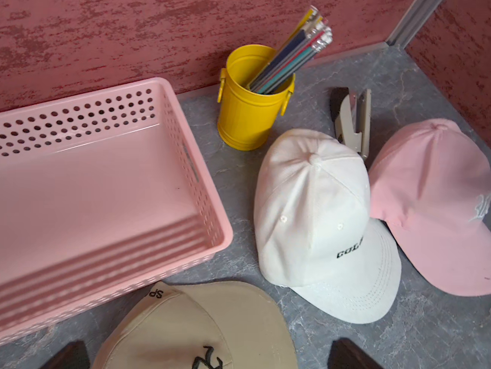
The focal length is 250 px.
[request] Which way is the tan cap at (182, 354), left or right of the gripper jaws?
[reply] left
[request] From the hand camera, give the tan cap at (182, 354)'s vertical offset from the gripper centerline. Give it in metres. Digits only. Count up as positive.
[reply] -0.148
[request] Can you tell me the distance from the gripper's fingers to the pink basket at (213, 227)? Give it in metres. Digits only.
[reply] 0.236
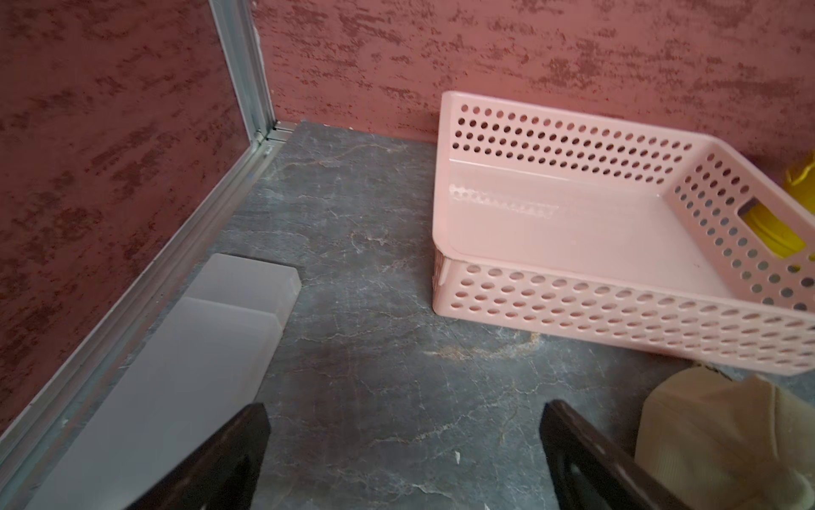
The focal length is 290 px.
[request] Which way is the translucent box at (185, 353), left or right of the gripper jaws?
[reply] left
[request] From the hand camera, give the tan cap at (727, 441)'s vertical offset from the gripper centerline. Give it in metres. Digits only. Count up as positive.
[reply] -0.054
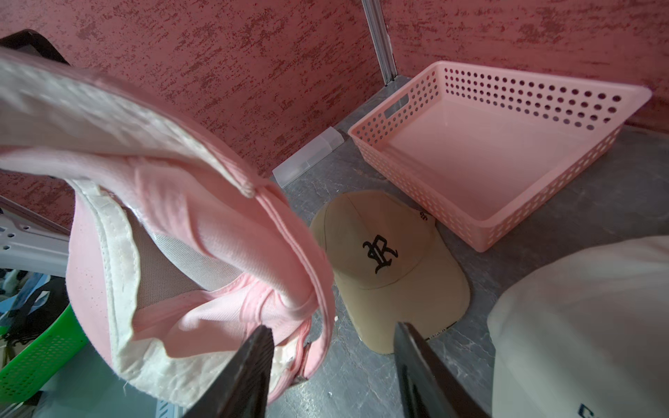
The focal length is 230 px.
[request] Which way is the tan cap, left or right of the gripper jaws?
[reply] right
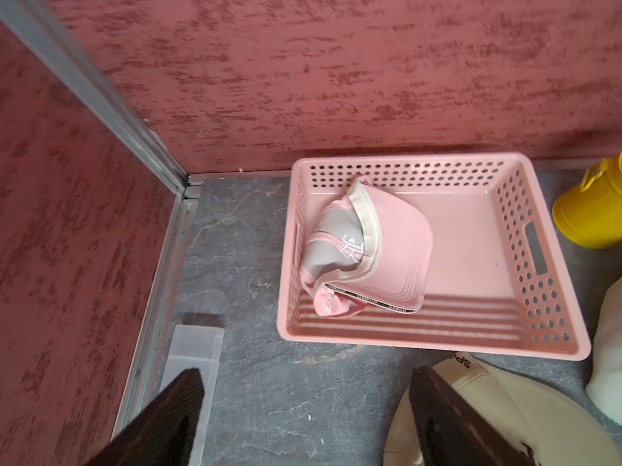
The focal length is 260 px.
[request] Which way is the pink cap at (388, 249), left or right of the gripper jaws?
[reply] right
